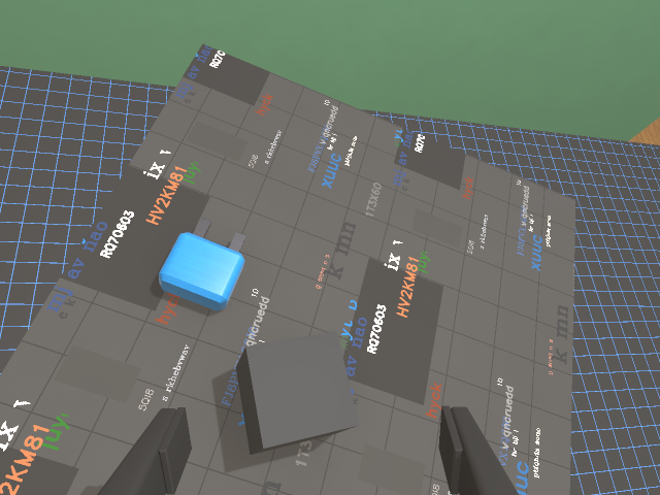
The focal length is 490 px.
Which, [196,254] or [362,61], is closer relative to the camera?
[196,254]

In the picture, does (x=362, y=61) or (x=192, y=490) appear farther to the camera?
(x=362, y=61)

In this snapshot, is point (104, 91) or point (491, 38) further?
point (491, 38)

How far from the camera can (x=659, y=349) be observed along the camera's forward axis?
358mm

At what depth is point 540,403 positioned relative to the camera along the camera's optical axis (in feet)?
1.03

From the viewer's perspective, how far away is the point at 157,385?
257 millimetres

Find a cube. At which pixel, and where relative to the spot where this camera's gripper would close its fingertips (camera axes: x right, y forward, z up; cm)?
(294, 391), offset (-1.1, 7.4, -1.0)

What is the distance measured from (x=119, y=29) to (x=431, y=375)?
0.60 m

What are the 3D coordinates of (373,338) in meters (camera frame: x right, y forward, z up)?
(0.027, 0.301, -0.056)

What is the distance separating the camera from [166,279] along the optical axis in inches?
10.35

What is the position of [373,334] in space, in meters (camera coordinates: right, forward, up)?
(0.027, 0.303, -0.053)

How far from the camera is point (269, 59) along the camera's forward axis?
2.331ft

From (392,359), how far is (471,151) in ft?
0.62

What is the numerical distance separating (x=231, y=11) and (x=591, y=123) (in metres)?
0.68

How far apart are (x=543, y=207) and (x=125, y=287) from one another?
1.012 feet

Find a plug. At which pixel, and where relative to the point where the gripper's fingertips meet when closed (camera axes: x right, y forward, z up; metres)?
(202, 268), offset (-0.064, 0.113, 0.045)

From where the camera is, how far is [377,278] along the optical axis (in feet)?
1.05

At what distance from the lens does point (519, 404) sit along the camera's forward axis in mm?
309

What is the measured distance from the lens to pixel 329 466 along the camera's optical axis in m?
0.26
